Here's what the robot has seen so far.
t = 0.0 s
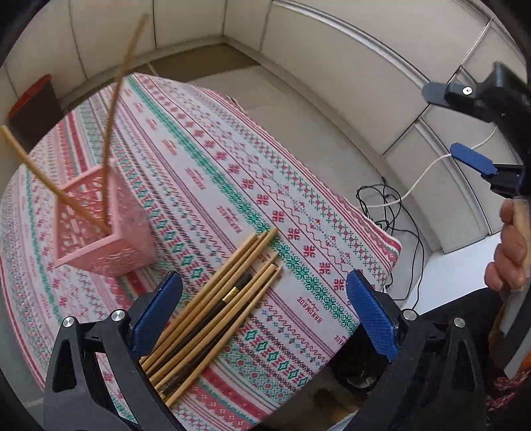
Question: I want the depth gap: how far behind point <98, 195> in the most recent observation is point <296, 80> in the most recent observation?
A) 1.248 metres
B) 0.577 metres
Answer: B

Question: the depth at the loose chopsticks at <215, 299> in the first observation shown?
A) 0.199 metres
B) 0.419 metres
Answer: A

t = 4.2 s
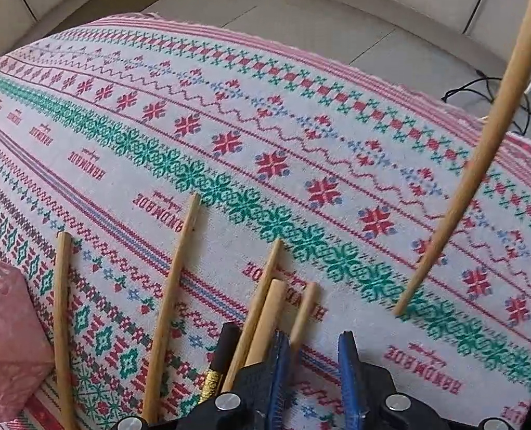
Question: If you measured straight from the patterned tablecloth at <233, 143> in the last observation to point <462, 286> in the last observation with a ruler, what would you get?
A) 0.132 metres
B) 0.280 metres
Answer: A

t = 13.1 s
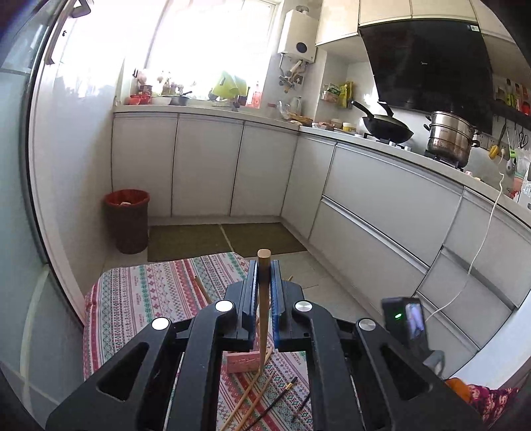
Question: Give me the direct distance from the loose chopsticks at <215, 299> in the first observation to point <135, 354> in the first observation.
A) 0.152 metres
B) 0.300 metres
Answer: A

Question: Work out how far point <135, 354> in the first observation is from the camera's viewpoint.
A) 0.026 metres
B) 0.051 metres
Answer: B

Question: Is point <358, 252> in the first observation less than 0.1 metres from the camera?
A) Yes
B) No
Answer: B

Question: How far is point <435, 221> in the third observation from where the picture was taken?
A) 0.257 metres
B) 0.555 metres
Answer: B

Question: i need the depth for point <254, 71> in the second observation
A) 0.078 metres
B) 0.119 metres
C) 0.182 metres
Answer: C

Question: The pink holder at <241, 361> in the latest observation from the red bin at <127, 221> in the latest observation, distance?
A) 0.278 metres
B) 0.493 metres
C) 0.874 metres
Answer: C

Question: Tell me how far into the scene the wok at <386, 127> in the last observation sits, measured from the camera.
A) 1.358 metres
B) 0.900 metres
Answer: B

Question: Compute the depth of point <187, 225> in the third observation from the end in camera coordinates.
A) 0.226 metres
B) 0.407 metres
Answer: A

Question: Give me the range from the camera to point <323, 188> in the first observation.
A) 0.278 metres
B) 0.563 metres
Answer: A

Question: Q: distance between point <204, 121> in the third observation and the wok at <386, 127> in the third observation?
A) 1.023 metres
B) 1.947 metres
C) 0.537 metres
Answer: A

